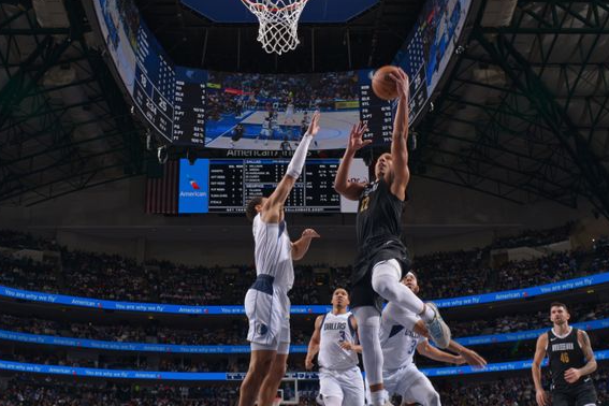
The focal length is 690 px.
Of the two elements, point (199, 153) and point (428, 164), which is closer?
point (199, 153)

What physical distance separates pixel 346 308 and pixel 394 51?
2145 centimetres

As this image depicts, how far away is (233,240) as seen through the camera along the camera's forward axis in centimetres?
3988

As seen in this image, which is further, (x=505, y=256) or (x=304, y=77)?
(x=505, y=256)

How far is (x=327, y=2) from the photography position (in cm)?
2459

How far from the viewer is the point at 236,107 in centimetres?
2389

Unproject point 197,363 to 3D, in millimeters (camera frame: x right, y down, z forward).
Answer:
(-5870, 8771, 37375)

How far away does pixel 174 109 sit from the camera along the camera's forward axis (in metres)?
22.9

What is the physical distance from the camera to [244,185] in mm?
25582

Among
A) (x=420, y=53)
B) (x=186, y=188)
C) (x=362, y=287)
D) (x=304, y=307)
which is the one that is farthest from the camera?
(x=304, y=307)

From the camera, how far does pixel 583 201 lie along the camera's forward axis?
3720cm

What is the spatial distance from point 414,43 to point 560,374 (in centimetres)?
1661

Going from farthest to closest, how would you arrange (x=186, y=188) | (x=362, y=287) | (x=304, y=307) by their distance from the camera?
(x=304, y=307), (x=186, y=188), (x=362, y=287)

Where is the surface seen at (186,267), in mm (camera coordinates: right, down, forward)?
(-6636, 3648, 38565)

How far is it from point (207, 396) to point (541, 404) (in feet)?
94.1

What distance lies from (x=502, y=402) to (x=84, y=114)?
2208 centimetres

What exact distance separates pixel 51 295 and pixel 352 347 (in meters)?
28.4

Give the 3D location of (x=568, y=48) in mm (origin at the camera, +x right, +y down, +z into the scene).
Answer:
(9217, -5373, 24834)

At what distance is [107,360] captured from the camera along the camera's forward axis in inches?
1434

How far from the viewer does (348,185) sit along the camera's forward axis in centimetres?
631

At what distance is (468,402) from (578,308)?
7811mm

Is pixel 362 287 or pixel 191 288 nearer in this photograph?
pixel 362 287

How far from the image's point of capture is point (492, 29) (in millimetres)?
20156
